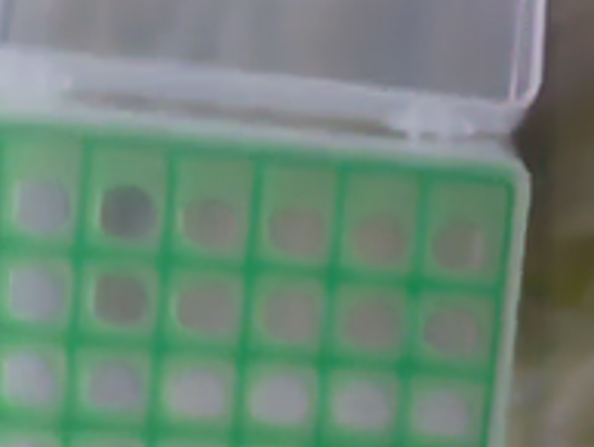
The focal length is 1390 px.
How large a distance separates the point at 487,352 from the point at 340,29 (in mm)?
152

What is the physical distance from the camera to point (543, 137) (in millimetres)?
409

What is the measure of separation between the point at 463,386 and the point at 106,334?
0.073m

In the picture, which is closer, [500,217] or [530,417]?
[500,217]

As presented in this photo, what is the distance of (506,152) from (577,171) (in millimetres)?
125

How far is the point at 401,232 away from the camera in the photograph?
284mm

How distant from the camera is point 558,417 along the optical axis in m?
0.425

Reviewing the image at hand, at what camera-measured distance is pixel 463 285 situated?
28.4 cm

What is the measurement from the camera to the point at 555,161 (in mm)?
410

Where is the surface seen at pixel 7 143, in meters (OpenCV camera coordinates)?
(-0.056, -0.016, 0.291)

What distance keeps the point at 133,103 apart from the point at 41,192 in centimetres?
2.5

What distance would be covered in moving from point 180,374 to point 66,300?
2.7 centimetres

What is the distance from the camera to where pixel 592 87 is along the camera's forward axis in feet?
1.325

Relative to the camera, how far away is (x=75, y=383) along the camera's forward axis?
298mm

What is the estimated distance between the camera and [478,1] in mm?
402

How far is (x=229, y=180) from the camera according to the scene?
11.28 inches

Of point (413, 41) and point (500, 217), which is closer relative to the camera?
point (500, 217)

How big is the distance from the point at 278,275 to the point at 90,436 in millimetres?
50

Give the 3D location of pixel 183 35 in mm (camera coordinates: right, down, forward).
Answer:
(-33, -55, 417)

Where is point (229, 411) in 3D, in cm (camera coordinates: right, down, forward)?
(-1.3, 3.8, 29.5)
